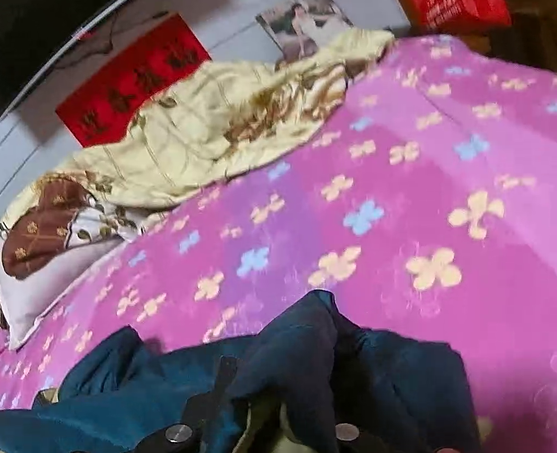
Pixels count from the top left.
The camera sees the surface at (483,366) at a depth of fourteen centimetres.
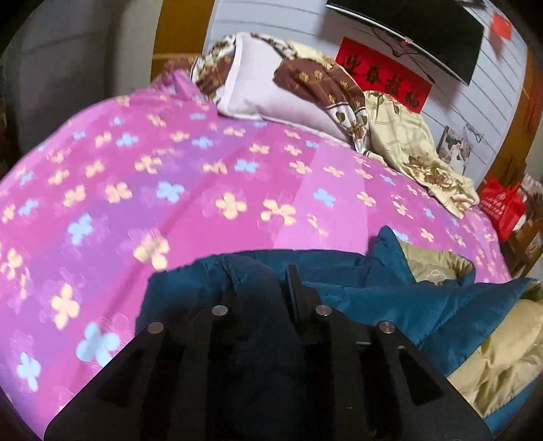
The camera sees the surface at (351,188) at a depth of thirty-five centimetres.
